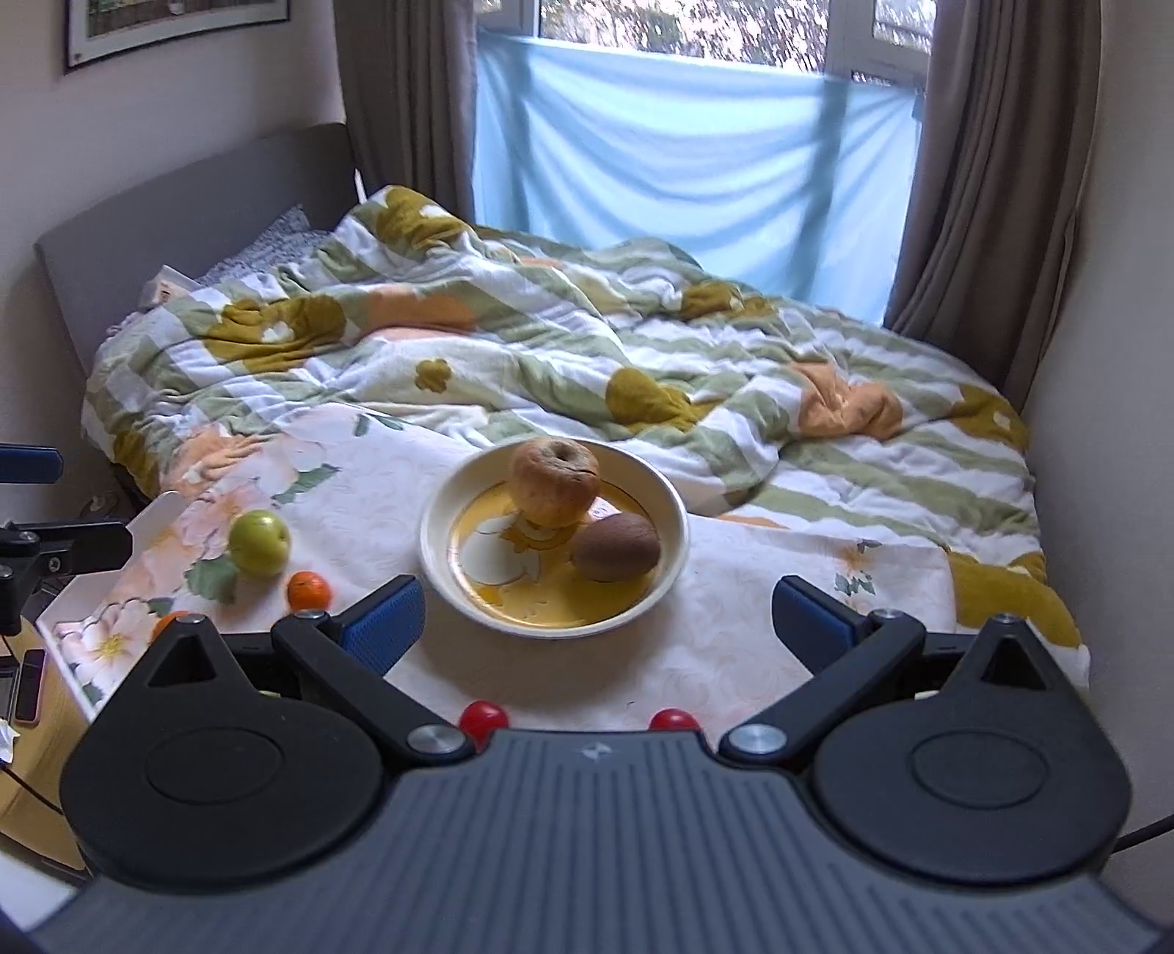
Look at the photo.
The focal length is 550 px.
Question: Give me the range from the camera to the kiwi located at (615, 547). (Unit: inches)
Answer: Estimated at 14.2 in.

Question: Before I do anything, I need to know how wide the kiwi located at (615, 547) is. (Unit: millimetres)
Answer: About 60 mm across.

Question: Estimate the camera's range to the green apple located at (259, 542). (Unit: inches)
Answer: 13.7 in or so.

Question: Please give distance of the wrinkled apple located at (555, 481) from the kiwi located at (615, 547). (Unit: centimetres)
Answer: Close to 6.3 cm.

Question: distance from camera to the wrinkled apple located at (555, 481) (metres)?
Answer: Around 0.383 m.

